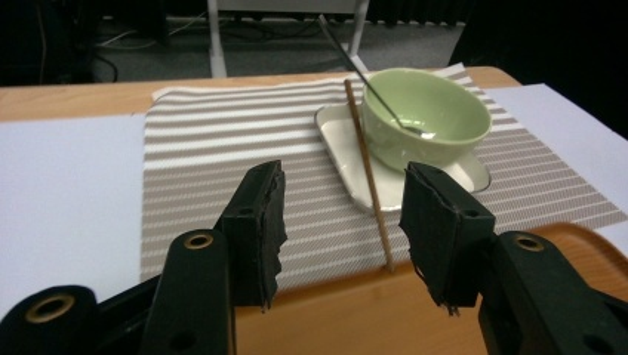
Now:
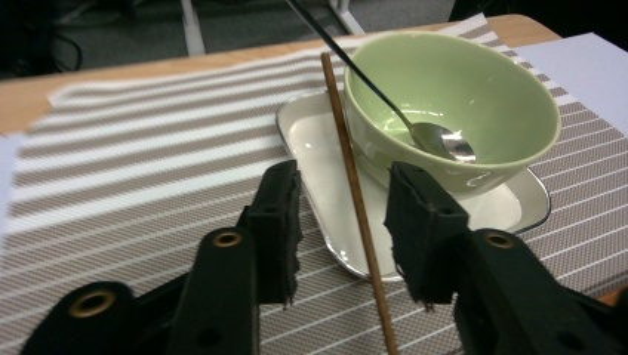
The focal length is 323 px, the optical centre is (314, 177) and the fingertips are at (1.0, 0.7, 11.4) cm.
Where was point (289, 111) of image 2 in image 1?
[324, 114]
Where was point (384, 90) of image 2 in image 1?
[388, 104]
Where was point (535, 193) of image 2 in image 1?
[480, 172]
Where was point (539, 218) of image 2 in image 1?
[483, 186]
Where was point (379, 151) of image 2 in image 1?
[388, 140]
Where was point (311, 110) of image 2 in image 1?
[338, 115]
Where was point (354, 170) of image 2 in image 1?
[366, 154]
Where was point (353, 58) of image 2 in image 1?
[368, 81]
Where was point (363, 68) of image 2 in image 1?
[375, 89]
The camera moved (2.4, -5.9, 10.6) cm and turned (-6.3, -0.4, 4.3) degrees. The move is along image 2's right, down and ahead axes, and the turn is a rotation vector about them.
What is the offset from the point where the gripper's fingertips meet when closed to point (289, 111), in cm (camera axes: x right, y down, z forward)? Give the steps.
Same point in image 1: (324, 114)
Lens distortion: small
Corrected for the turn = (324, 114) rotated by (6.3, 0.4, -4.3) degrees = (320, 76)
Disparity in y = 76 - 111 = -35 px
Pixels from centre = 76 - 177 = -101 px
Depth = (focal length * move down - pixels from centre * move ahead) / disparity = (323 * (-5.9) - (-101) * 10.6) / (-35) = (-1905.7 - (-1070.6)) / (-35) = -835.1 / (-35) = 23.9 cm
Right of the camera = (x - centre x) * depth / focal length = (289 - 314) * 23.9 / 323 = -1.8 cm
Down from the camera = (y - centre y) * depth / focal length = (111 - 177) * 23.9 / 323 = -4.9 cm
Offset = (right, down, depth) - fingertips = (-1.8, -4.9, 23.9) - (1.0, 0.7, 11.4) = (-2.8, -5.6, 12.5) cm
Between the fingers? no
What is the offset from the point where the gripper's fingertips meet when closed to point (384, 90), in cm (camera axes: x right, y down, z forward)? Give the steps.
Same point in image 1: (388, 104)
Lens distortion: small
Corrected for the turn = (388, 104) rotated by (6.3, 0.4, -4.3) degrees = (386, 60)
Disparity in y = 60 - 90 = -30 px
Pixels from centre = 60 - 177 = -117 px
Depth = (focal length * move down - pixels from centre * move ahead) / disparity = (323 * (-5.9) - (-117) * 10.6) / (-30) = (-1905.7 - (-1240.2)) / (-30) = -665.5 / (-30) = 22.2 cm
Right of the camera = (x - centre x) * depth / focal length = (384 - 314) * 22.2 / 323 = 4.8 cm
Down from the camera = (y - centre y) * depth / focal length = (90 - 177) * 22.2 / 323 = -6.0 cm
Offset = (right, down, depth) - fingertips = (4.8, -6.0, 22.2) - (1.0, 0.7, 11.4) = (3.8, -6.7, 10.8) cm
Between the fingers? no
